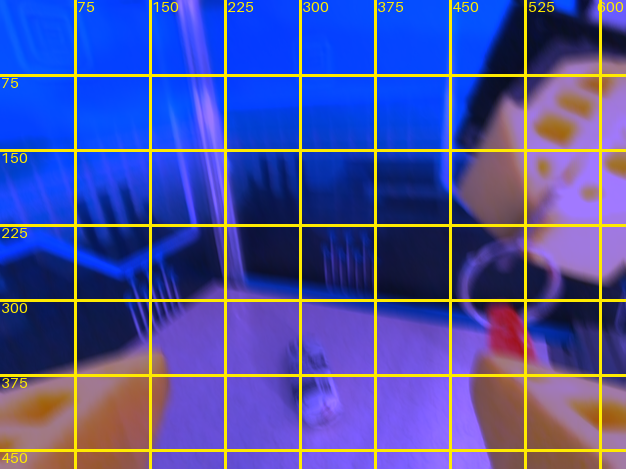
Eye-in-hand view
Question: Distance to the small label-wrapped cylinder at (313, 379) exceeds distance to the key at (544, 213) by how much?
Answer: 45.8 cm

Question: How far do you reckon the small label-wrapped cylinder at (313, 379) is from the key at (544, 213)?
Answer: 50.8 cm

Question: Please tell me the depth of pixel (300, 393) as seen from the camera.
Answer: 53.2 cm

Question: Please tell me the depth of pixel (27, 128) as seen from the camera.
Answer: 53.7 cm

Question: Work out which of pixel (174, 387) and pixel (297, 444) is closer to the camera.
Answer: Pixel (297, 444)

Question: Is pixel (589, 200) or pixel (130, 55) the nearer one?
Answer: Pixel (589, 200)

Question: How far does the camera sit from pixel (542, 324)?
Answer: 68.9 cm

